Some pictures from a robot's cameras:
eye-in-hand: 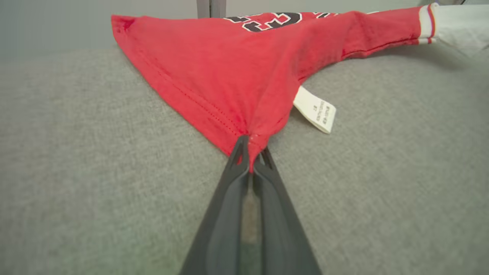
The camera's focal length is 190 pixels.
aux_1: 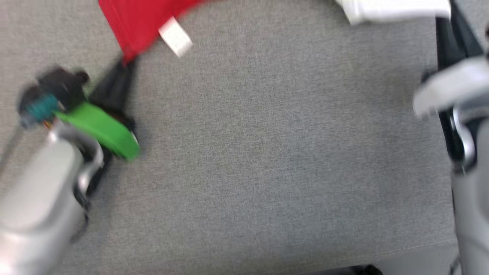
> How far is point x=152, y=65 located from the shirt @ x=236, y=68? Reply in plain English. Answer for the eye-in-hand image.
Roughly 6.7 cm in a straight line.
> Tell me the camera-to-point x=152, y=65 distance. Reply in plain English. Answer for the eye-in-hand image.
Looks like 14.4 cm.
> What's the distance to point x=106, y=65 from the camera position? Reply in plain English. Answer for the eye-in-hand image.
Looks like 14.9 cm.
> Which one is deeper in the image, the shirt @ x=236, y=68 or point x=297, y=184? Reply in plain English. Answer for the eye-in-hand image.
The shirt @ x=236, y=68 is more distant.
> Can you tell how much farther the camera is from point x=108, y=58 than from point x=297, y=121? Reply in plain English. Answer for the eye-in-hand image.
I'd say 3.3 cm.
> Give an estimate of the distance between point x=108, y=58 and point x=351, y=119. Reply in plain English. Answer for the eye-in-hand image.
Around 20.3 cm, point to point.
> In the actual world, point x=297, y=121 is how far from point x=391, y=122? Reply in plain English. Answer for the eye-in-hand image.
Looks like 7.3 cm.
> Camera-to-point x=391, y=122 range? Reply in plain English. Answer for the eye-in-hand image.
Looks like 13.4 cm.
